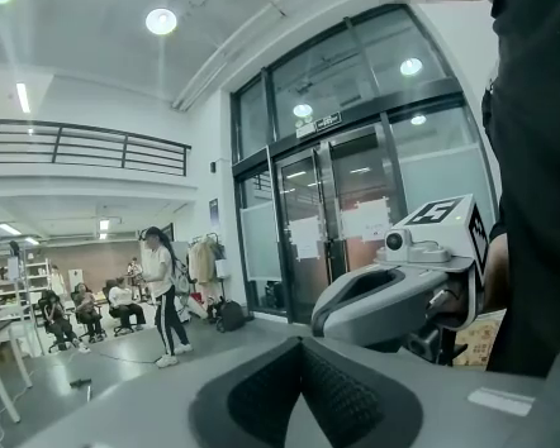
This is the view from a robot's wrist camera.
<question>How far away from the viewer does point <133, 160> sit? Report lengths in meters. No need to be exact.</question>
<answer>about 2.68 meters</answer>
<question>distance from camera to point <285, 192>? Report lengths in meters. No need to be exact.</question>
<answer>about 2.37 meters</answer>
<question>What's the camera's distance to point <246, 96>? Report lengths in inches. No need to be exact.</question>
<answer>about 119 inches</answer>
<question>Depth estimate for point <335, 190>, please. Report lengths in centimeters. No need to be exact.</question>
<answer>about 192 centimeters</answer>
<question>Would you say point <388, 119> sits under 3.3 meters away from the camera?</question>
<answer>yes</answer>
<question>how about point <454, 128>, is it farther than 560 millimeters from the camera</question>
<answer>yes</answer>
